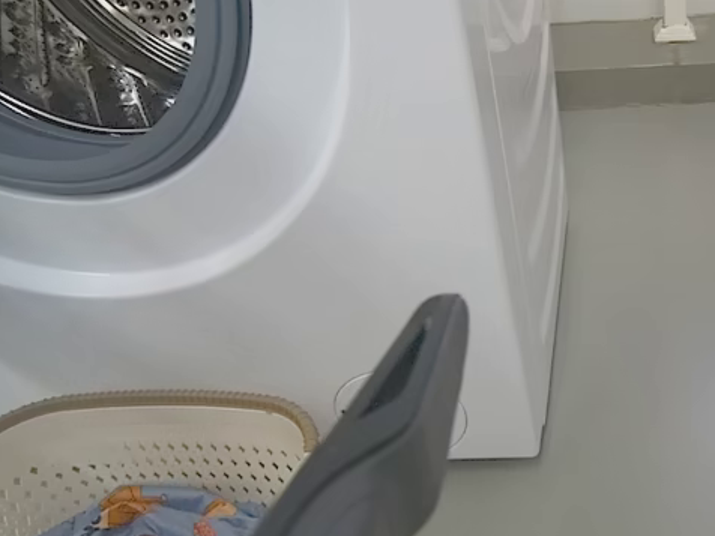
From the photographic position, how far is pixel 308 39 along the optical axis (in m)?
0.458

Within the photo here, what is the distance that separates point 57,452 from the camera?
2.241ft

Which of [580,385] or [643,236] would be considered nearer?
[580,385]

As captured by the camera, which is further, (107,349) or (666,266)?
(666,266)

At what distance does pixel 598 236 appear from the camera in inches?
34.35

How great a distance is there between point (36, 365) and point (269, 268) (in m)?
0.240

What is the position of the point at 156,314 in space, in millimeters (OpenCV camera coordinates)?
(-140, 32, 617)

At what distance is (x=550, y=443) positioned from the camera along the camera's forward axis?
65.2cm

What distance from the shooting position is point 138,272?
0.614m

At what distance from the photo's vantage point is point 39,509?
0.689 metres

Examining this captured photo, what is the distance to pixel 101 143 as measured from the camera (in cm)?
58.2

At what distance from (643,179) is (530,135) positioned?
40.5 centimetres

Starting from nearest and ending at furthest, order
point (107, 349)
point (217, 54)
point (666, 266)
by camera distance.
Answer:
point (217, 54), point (107, 349), point (666, 266)

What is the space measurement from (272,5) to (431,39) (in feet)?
0.321

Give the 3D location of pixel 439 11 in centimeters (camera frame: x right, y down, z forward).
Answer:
(4.2, -14.1, 40.4)

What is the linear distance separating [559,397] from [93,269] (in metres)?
0.395

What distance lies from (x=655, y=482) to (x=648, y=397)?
0.093m

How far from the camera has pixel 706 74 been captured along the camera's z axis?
1.062m

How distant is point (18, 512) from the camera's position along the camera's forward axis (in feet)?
2.217

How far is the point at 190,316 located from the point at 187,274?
0.035 metres

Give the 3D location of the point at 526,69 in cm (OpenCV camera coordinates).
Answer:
(13.9, -17.0, 61.9)

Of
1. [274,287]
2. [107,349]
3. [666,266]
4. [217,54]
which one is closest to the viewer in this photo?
[217,54]

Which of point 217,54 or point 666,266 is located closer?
point 217,54
